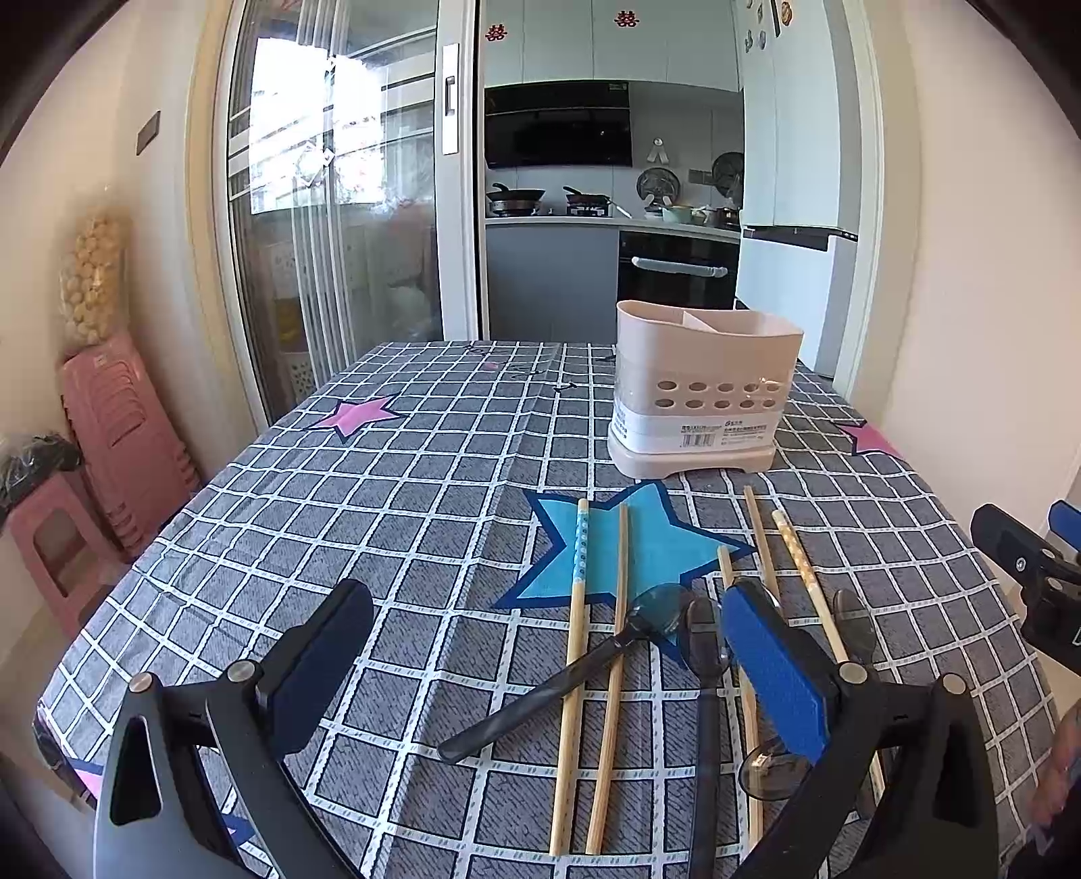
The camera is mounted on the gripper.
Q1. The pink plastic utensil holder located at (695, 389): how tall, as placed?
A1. Its top is 12.6 cm up.

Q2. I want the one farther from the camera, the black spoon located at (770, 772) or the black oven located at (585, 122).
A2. The black oven is the farther one.

